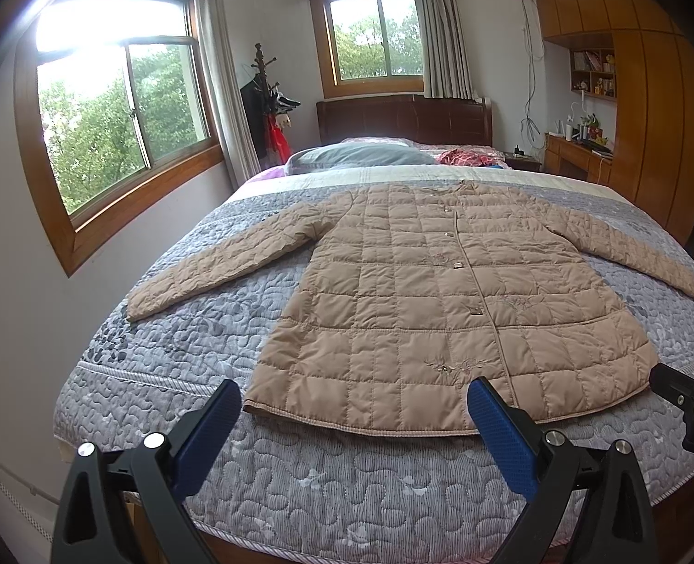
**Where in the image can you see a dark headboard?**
(x=400, y=120)

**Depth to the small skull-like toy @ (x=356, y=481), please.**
Not in the image.

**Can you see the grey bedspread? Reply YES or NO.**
YES.

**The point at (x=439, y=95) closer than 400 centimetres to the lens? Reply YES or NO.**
YES.

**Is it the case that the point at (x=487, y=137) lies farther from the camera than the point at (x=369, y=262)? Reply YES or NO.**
YES.

